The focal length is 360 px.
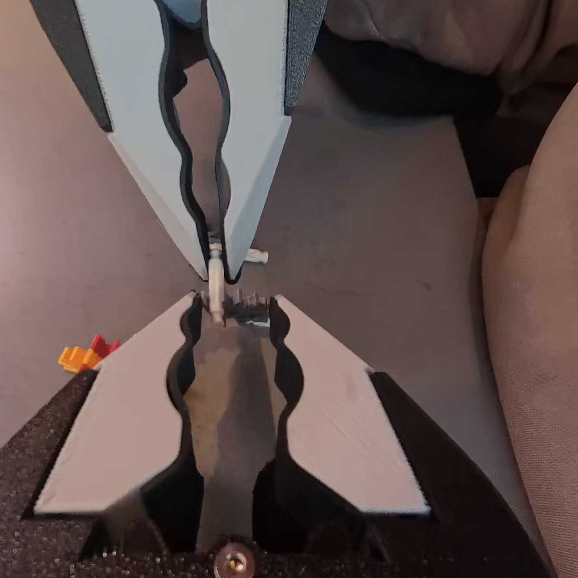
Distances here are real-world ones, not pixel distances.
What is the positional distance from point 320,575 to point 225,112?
0.452 feet

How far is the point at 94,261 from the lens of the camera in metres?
0.17

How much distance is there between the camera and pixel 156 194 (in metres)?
0.13

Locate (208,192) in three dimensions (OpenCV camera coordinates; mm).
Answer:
(-47, -53, 207)

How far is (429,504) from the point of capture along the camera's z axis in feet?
0.21

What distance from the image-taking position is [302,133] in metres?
0.25

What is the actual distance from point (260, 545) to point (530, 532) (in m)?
0.12

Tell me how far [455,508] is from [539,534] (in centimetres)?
15.1

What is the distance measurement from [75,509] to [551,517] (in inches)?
7.61

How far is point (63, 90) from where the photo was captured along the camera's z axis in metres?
0.21

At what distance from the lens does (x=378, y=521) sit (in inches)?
2.36

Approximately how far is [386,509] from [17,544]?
62 millimetres

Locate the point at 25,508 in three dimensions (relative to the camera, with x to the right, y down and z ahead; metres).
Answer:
(-0.046, 0.038, 0.052)

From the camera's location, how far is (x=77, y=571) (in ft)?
0.14

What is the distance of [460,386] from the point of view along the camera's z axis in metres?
0.19

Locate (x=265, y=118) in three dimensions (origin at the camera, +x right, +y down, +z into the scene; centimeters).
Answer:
(-1.0, -5.6, 13.1)

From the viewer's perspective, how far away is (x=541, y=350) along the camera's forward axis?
187 millimetres
